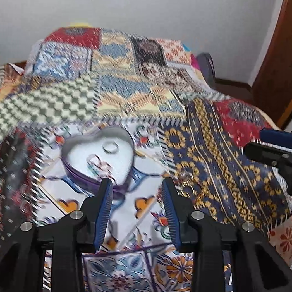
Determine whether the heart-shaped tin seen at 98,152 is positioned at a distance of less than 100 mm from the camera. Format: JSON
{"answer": false}
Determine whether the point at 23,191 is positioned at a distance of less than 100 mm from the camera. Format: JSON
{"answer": false}
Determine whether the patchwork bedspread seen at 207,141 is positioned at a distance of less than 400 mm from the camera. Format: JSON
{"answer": true}
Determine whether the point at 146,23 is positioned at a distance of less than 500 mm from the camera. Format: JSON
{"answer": false}
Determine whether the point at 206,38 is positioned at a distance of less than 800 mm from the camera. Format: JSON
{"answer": false}
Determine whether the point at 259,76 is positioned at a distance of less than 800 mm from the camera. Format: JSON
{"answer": false}
